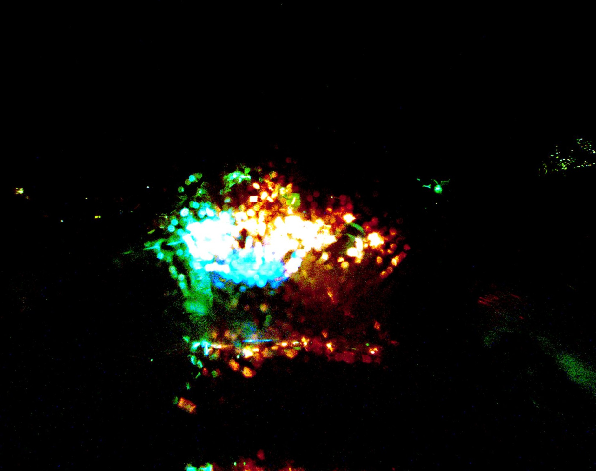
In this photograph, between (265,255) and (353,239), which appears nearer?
(265,255)

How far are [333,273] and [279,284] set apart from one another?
393cm

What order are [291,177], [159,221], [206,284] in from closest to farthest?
[206,284] < [159,221] < [291,177]

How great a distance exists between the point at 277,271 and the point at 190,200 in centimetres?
1061

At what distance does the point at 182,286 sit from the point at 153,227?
26.4 metres

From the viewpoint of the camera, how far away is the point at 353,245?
10542 mm

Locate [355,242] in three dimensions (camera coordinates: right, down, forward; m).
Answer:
(1.90, 0.22, 10.58)

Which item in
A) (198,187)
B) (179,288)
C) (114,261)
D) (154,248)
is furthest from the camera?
(154,248)

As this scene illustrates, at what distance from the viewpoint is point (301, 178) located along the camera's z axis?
50.0 meters

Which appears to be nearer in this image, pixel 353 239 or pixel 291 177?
pixel 353 239

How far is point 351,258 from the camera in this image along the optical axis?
1046 centimetres

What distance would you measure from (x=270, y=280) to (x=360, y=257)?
5.13 metres

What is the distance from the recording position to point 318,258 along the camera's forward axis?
13011 mm

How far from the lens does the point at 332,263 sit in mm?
10656

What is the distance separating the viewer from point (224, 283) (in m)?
6.14

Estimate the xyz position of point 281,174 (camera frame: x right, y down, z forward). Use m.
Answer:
(-2.69, -9.83, 49.77)

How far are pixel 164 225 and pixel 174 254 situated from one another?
19822 millimetres

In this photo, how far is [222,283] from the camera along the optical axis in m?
6.14

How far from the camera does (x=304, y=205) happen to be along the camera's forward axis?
4676cm

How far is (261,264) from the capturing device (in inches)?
244

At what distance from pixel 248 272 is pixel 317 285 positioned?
85.4 inches

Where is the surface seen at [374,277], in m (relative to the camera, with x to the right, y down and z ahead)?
(2.03, 1.11, 8.59)

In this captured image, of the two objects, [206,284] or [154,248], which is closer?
[206,284]
